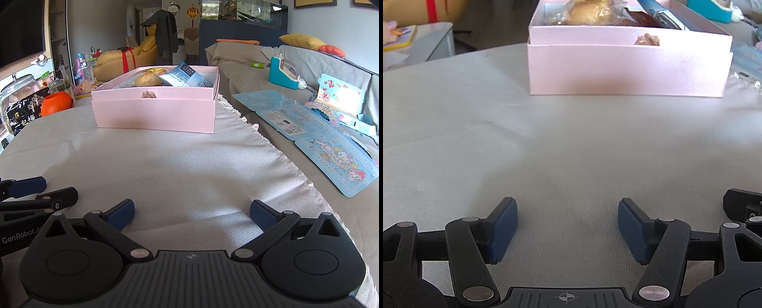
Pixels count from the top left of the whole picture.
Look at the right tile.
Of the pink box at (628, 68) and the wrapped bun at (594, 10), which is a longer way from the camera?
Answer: wrapped bun
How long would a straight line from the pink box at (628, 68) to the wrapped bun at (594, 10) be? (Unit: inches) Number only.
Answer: 3.9
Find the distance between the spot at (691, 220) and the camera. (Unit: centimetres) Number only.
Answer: 16.2
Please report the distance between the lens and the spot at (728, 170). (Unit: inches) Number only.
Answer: 7.7
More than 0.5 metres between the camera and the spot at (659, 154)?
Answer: No.
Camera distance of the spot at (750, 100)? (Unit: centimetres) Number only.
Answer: 27.8
